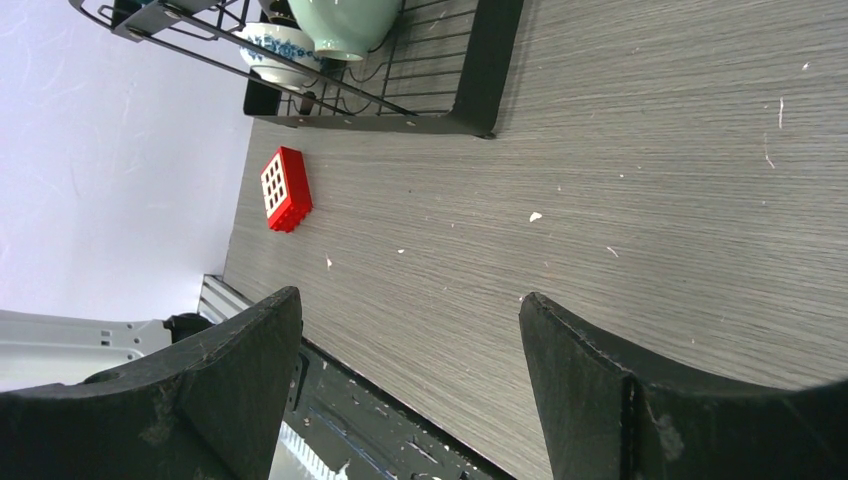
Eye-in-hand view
To reach the pale green bowl near (345, 25), the hand has to go left.
Along the gripper's pointing direction, the pale green bowl near (345, 25) lies ahead of the fingertips by 0.34 metres.
